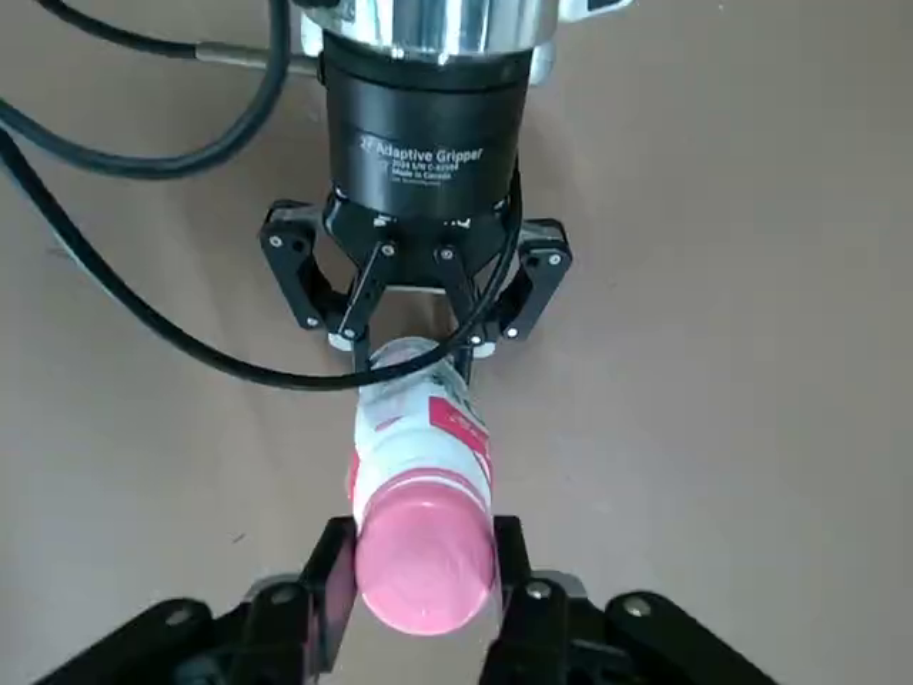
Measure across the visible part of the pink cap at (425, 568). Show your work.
Physical span ≈ 3.9 cm
Edge pixels: (425, 481), (425, 634)
Apparent span = 634 - 481 = 153 px
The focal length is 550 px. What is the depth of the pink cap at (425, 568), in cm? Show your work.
Depth = focal length · physical span / apparent span = 550 · 3.9 / 153 = 14.0 cm
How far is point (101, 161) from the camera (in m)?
0.19
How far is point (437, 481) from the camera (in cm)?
15.4
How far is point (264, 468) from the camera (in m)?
0.35
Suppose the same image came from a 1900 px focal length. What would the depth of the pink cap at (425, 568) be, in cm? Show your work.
Depth = focal length · physical span / apparent span = 1900 · 3.9 / 153 = 48.4 cm
